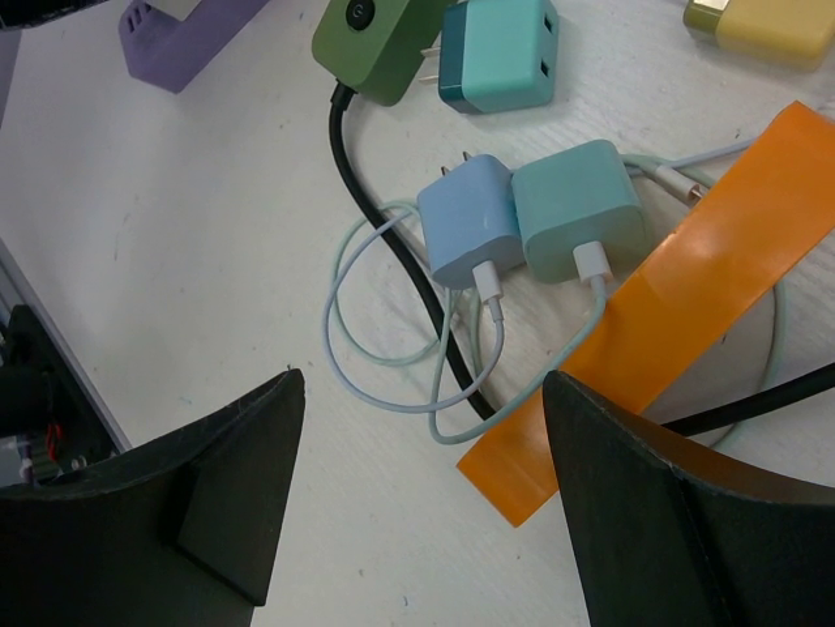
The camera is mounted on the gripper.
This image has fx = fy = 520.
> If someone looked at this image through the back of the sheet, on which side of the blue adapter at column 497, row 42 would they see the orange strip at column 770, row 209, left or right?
left
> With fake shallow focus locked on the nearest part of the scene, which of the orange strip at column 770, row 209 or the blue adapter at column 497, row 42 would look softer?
the blue adapter
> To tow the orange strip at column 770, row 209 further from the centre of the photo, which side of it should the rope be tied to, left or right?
right
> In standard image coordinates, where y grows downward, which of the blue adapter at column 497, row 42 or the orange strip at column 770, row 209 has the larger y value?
the orange strip
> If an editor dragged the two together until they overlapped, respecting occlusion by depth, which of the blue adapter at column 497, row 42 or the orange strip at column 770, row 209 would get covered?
the blue adapter
